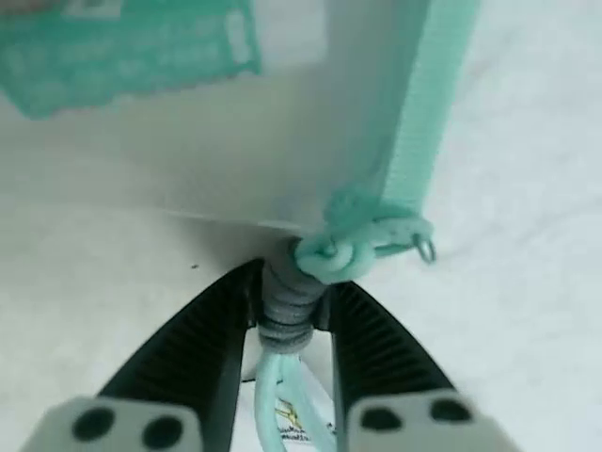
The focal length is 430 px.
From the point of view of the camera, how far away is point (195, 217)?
12.9 cm

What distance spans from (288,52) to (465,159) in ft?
0.20

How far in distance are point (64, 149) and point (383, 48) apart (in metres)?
0.09

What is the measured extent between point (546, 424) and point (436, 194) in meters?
0.11

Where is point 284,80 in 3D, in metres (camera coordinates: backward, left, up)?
(-0.116, 0.003, 0.038)

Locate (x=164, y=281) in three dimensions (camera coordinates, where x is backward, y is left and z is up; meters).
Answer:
(-0.137, 0.043, -0.019)

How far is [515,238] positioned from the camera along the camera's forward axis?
13.9cm

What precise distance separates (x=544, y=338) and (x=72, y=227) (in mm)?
163

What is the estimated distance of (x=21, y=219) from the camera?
12.7 cm

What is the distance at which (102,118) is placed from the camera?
0.12 m

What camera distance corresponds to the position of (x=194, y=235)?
13.2 cm

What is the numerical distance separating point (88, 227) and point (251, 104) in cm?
6.1

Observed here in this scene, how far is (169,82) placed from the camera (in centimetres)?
11.4

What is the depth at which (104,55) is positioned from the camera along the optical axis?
11.1 centimetres

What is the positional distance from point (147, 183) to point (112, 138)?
15 millimetres

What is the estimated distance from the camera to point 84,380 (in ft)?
0.49

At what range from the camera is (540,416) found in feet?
0.56

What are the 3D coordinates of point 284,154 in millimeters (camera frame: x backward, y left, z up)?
(-124, 4, 19)
